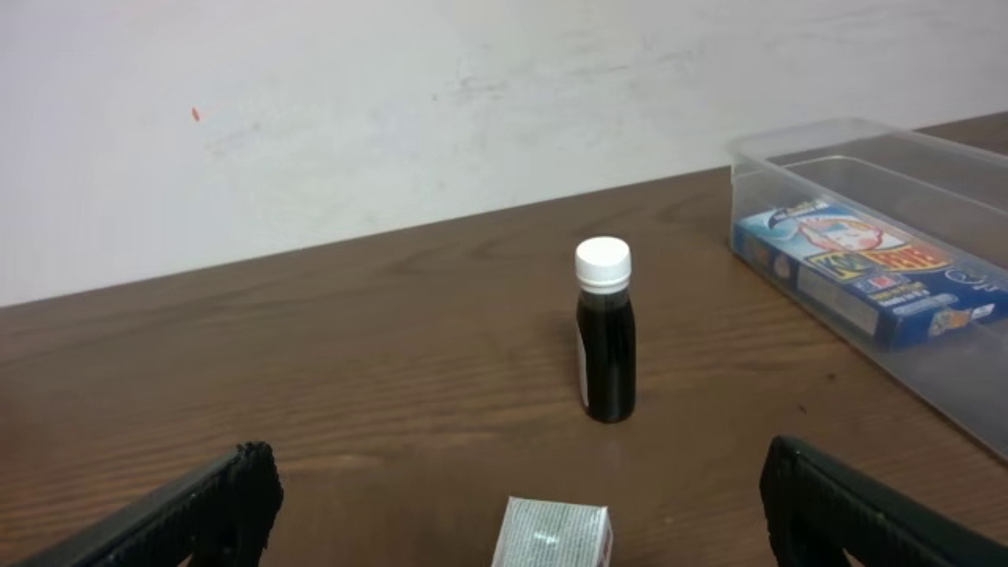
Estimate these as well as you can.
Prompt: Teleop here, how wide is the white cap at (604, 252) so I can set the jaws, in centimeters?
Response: 3.0 cm.

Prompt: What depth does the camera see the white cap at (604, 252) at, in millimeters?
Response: 276 mm.

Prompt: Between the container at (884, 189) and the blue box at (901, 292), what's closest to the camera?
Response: The blue box.

